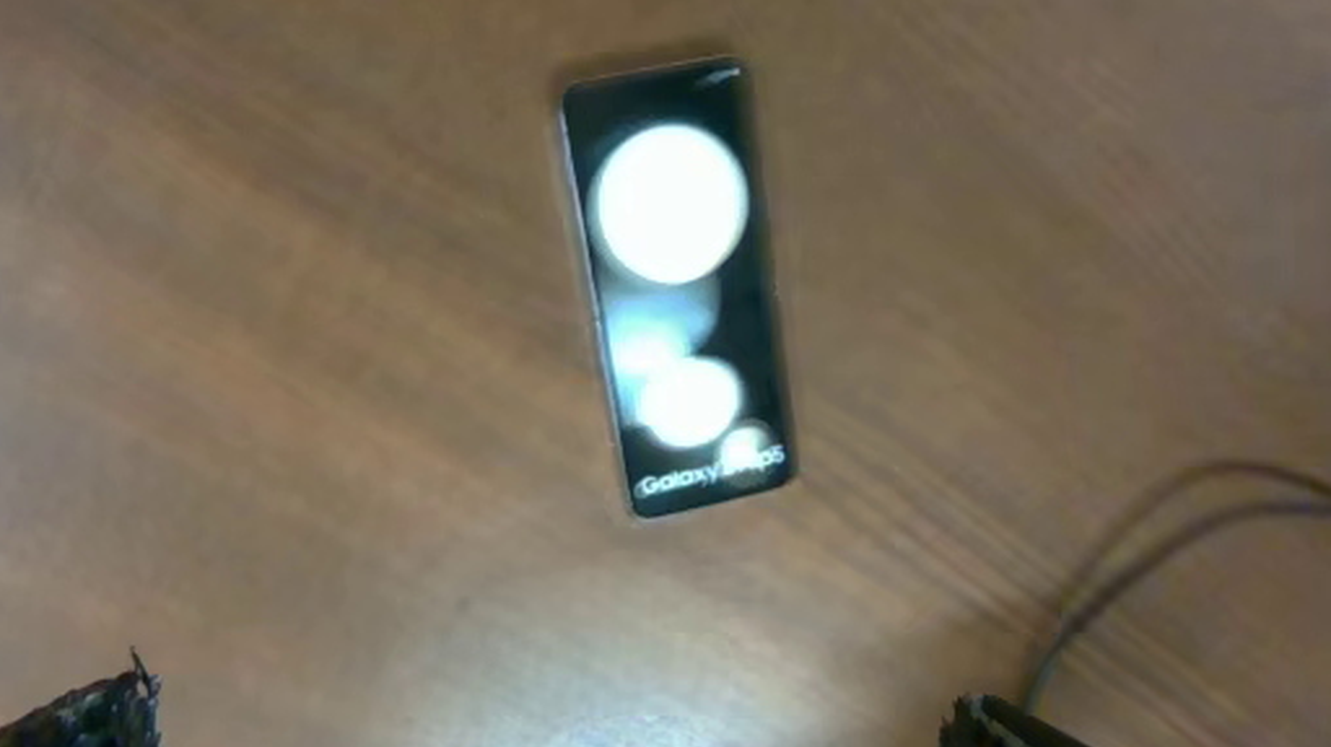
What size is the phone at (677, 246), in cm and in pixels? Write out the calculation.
Physical size ≈ 16.8 cm
Opposite edges: (649, 71), (720, 501)
Size in pixels = √((720 − 649)² + (501 − 71)²) = 436 px
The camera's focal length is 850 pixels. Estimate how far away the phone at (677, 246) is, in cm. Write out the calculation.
Depth = focal length × physical size ÷ size in pixels = 850 × 16.8 ÷ 436 = 32.8 cm
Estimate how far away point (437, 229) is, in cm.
30.6
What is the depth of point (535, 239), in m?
0.313
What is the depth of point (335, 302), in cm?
30.4
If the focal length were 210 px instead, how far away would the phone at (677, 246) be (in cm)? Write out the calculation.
Depth = focal length × physical size ÷ size in pixels = 210 × 16.8 ÷ 436 = 8.1 cm
